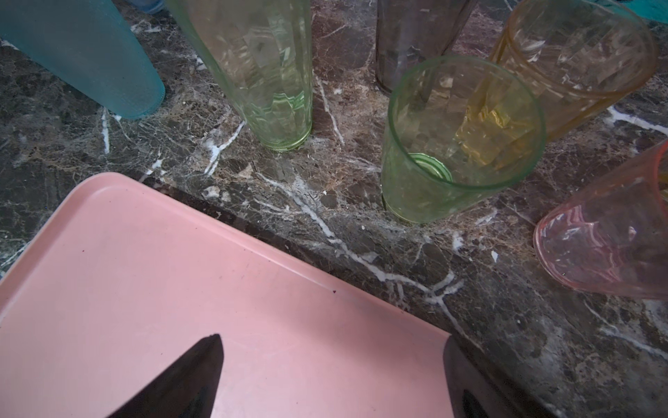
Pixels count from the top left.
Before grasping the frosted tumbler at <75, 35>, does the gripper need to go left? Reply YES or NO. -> YES
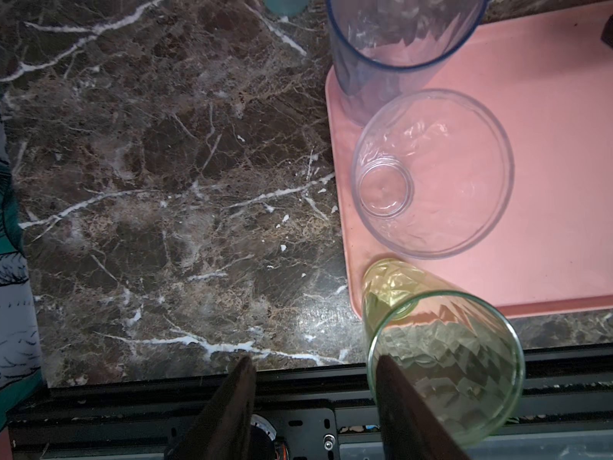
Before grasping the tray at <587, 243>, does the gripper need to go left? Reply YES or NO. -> NO
